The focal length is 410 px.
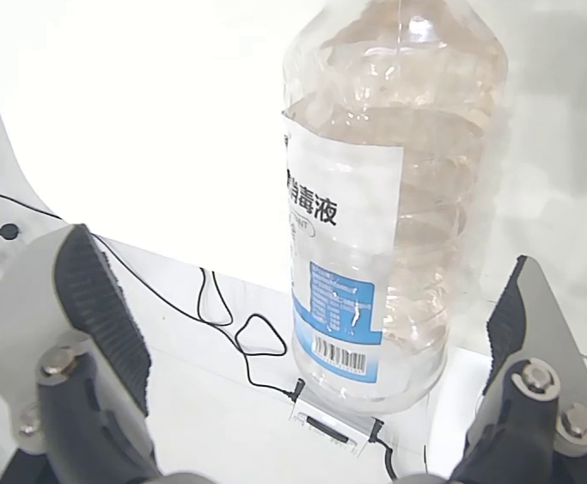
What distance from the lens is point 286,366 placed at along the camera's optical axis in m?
1.258

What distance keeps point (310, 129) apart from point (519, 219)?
0.336 feet

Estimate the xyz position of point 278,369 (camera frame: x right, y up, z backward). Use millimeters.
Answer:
(-45, -395, -1280)

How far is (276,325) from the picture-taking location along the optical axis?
1.189 metres

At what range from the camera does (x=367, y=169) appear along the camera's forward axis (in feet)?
0.345

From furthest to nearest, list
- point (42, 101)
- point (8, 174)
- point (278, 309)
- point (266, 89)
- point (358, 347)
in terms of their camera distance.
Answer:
1. point (8, 174)
2. point (278, 309)
3. point (42, 101)
4. point (266, 89)
5. point (358, 347)

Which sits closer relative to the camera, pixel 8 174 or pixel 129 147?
pixel 129 147

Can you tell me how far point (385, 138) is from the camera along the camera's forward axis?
101 mm

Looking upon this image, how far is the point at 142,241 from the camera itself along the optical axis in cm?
27.6

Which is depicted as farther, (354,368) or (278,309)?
(278,309)

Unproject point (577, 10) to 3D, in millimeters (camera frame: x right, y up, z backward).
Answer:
(88, 72, -119)

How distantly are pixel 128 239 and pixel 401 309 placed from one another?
21.2cm

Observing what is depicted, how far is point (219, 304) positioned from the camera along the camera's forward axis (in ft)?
4.083

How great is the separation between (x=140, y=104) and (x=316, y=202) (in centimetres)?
14.6

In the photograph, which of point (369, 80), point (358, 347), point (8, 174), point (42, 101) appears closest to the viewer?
point (369, 80)

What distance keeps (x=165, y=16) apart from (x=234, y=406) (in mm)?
1489

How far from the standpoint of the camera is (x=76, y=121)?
9.64 inches

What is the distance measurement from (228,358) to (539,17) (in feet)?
4.431

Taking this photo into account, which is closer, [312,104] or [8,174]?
[312,104]

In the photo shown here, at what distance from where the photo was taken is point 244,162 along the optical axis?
0.206m

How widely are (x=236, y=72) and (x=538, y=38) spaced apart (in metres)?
0.119

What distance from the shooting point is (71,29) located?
211mm

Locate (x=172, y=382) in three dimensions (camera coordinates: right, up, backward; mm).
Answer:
(-469, -545, -1596)
